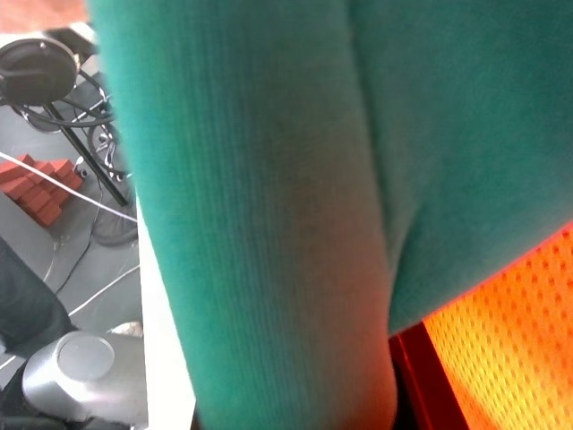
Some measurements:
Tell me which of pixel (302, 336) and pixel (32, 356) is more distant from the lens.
pixel (32, 356)
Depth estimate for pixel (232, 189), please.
roughly 5 cm
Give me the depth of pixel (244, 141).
roughly 5 cm
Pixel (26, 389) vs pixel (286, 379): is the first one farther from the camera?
yes
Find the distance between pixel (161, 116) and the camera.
roughly 4 cm
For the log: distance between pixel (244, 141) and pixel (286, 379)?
roughly 3 cm
